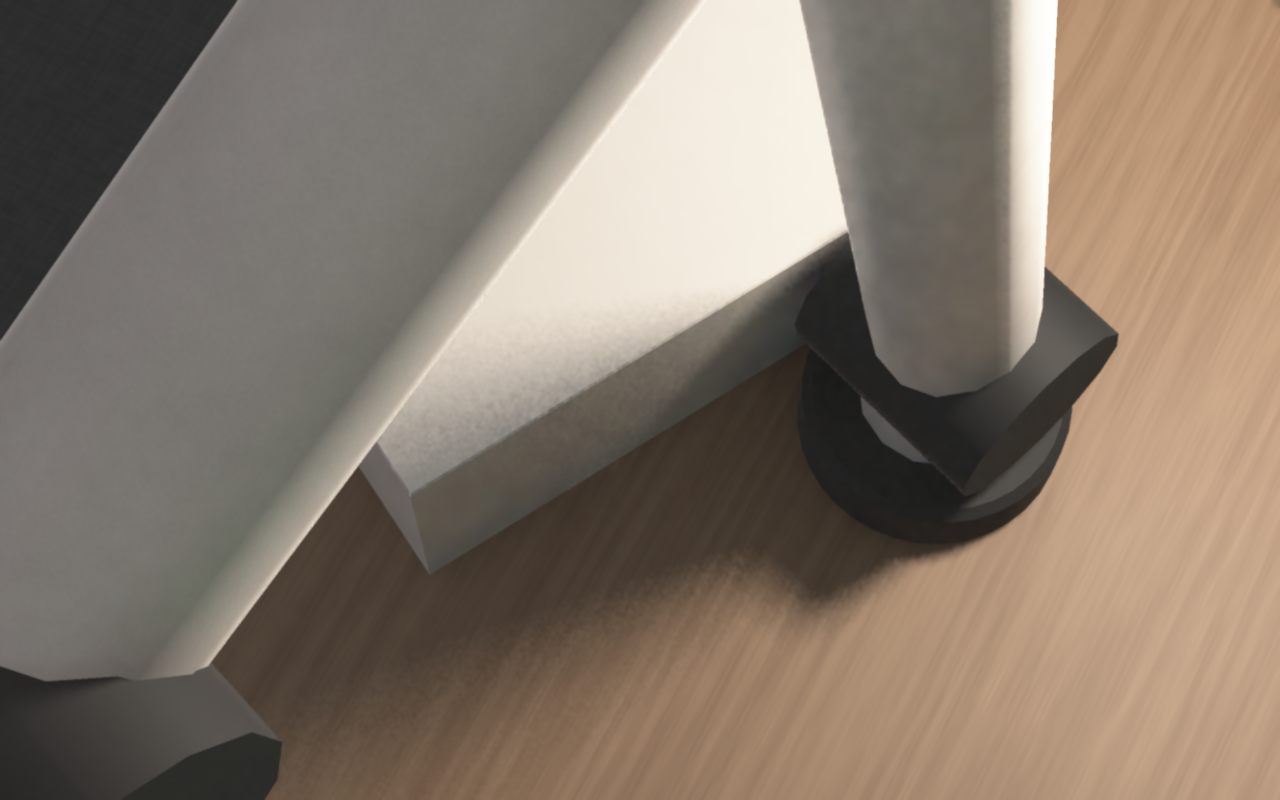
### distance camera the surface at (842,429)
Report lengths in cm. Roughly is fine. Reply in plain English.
The surface at (842,429) sits about 98 cm away.

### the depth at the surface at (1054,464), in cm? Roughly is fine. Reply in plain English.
About 98 cm.

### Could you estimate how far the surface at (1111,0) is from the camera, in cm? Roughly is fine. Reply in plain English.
Approximately 110 cm.

